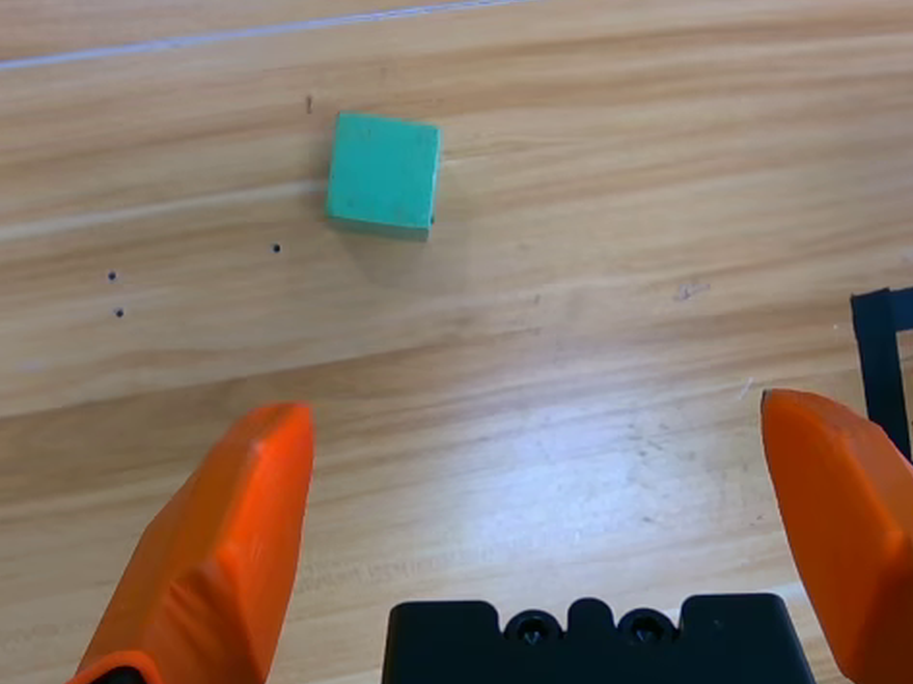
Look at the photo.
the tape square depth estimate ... 359 mm
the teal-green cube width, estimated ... 42 mm
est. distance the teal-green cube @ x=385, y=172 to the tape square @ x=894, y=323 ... 248 mm
